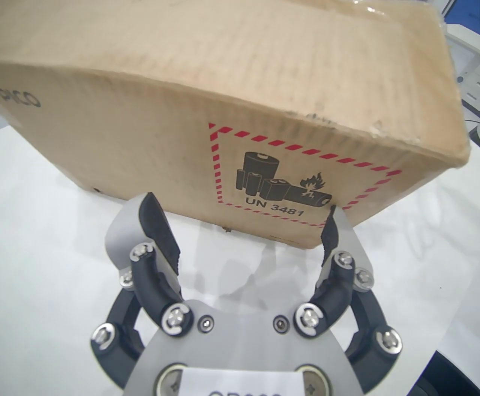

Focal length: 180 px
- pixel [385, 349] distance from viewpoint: 2.4 inches.
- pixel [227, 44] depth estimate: 3.4 inches.
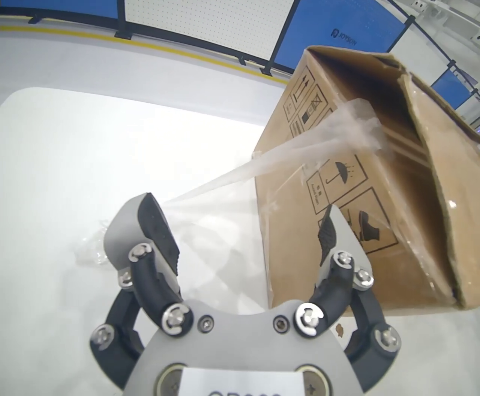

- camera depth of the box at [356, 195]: 4.7 inches.
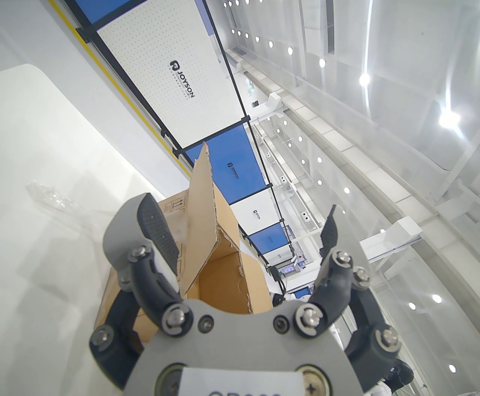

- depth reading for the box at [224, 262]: 23.1 inches.
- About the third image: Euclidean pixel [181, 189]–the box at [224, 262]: 75.8 inches.
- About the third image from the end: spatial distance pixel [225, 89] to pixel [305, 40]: 2.3 inches.
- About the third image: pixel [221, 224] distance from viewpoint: 20.5 inches.
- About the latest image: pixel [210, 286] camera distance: 21.5 inches.
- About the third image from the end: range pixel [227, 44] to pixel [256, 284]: 7.9 inches.
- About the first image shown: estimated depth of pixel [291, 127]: 3.0 inches.
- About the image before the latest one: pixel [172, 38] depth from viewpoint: 65.8 inches.
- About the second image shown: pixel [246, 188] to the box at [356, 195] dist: 6.5 inches.
